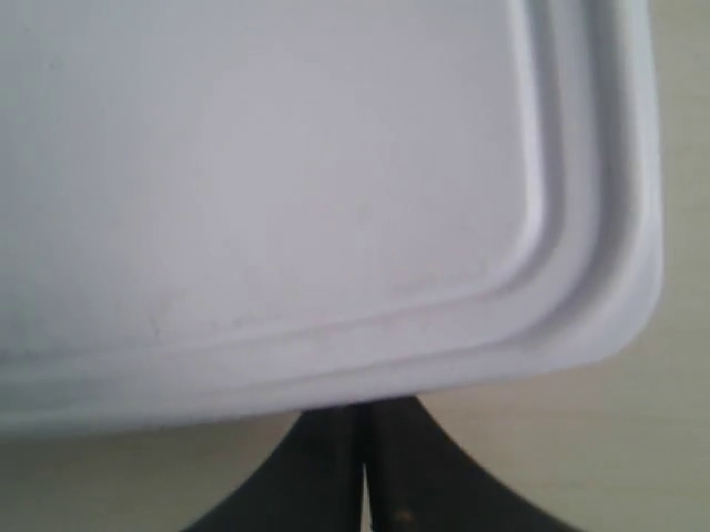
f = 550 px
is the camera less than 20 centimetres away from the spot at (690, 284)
Yep

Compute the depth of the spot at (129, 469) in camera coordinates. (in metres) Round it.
~0.18 metres

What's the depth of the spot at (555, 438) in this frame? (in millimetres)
~139 millimetres

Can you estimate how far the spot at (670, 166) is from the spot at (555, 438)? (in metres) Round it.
~0.07 metres

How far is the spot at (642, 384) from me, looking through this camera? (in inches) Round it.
~5 inches

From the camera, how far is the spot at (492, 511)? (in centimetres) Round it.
~6 centimetres

